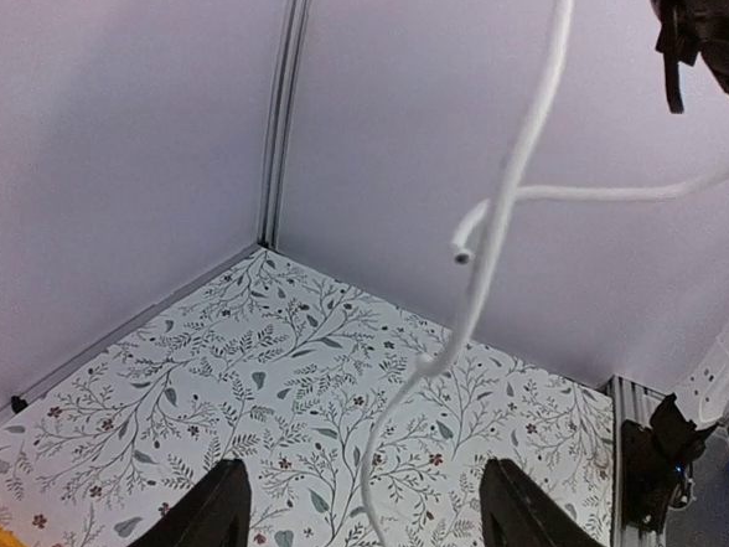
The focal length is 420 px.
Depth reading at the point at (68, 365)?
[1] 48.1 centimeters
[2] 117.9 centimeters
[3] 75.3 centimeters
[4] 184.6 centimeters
1
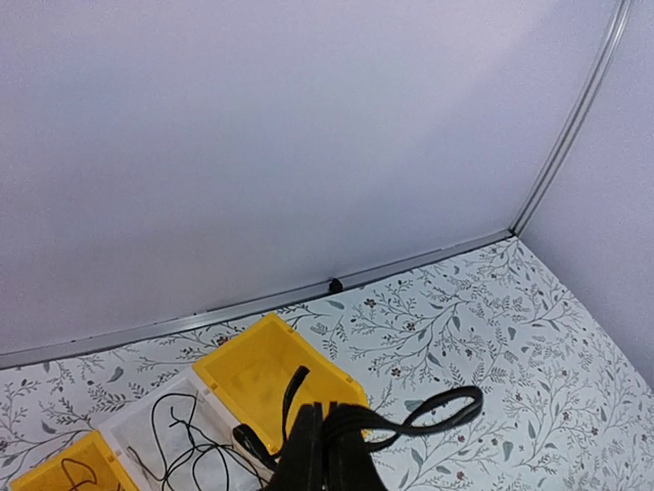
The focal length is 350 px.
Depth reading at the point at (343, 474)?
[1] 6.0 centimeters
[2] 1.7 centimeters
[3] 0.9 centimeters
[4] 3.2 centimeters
1
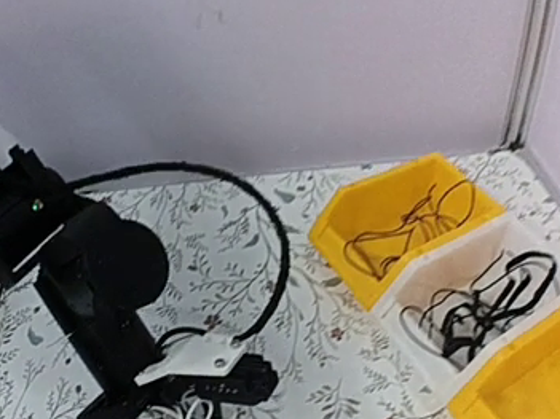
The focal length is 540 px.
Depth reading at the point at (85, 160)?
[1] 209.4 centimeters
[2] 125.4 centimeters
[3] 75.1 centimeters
3
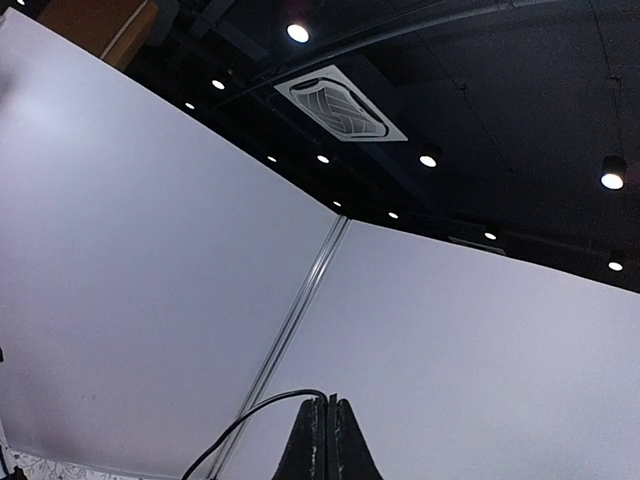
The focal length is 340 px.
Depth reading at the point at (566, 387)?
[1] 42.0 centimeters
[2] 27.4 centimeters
1
